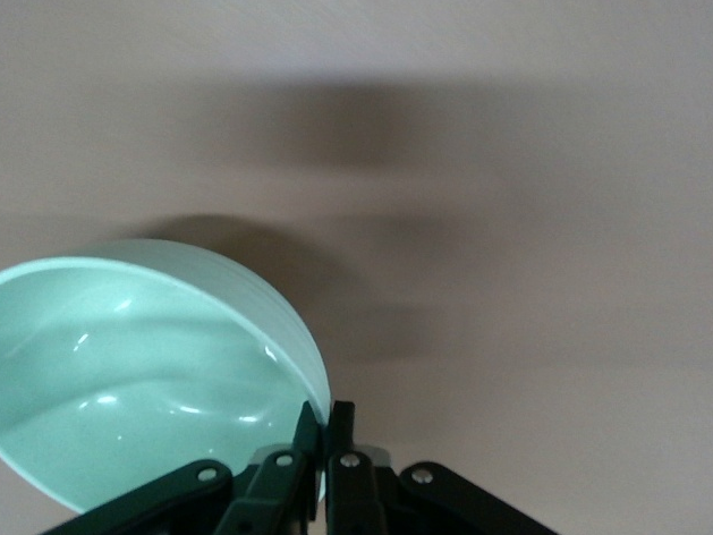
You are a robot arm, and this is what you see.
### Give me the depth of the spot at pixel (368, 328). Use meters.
About 0.208 meters.

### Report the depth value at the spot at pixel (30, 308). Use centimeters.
15.7 centimeters or so.

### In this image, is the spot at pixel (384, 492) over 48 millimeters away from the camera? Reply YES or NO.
YES.

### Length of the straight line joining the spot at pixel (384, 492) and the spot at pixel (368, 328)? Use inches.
roughly 4.0 inches

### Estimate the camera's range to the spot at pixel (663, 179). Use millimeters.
Looks like 175 millimeters.

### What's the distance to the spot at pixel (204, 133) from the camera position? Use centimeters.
The spot at pixel (204, 133) sits about 17.1 centimeters away.

